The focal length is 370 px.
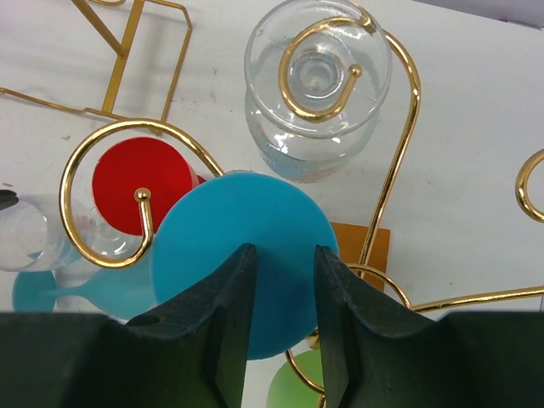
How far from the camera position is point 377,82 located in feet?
0.464

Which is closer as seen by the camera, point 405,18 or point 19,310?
point 19,310

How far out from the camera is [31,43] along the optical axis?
48.6 cm

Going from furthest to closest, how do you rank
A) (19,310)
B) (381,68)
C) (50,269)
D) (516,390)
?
(19,310) > (50,269) > (381,68) > (516,390)

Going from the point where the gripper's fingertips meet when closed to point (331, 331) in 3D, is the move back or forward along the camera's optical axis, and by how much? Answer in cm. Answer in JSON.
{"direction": "back", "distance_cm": 6.0}

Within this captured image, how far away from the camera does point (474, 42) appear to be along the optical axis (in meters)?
0.490

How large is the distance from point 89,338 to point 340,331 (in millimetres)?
53

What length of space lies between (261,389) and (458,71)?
0.495 meters

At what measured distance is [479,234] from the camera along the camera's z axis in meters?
0.477

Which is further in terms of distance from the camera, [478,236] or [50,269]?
[478,236]

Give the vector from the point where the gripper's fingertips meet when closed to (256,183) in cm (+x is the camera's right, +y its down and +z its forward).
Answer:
(-1.1, -2.6, -0.1)

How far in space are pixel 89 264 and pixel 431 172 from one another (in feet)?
1.499

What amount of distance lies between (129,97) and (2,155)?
17.3 centimetres

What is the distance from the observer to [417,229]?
477mm

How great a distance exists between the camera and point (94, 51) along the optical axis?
486mm

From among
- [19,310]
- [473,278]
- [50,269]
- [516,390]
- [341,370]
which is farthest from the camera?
[473,278]

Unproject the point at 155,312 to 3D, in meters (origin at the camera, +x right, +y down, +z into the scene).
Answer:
(-0.025, 0.023, 0.079)

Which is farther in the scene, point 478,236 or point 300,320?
point 478,236

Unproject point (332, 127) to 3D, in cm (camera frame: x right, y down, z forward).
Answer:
(2.4, -3.0, 14.2)

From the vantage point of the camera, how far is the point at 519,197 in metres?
0.141

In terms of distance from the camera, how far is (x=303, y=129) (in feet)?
0.473

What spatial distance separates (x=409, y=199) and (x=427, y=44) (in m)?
0.214

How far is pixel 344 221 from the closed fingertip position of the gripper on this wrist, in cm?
34.0

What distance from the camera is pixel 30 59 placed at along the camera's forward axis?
0.485 m

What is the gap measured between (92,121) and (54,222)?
220mm

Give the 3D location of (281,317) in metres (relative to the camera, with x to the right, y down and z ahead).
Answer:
(0.004, 0.046, 0.150)

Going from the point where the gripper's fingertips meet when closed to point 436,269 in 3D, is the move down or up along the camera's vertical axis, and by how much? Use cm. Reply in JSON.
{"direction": "down", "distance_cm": 6.8}
